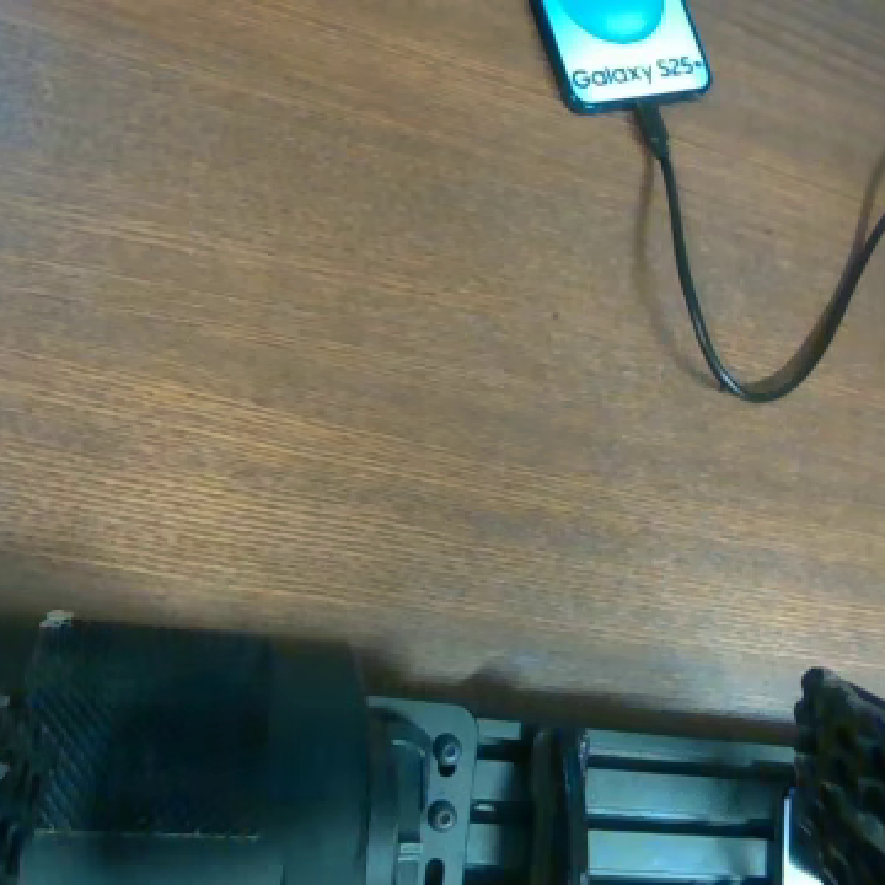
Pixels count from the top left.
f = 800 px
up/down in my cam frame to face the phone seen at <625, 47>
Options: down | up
up
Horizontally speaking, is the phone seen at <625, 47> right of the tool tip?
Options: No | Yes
Yes
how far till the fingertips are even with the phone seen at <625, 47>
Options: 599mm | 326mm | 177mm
326mm
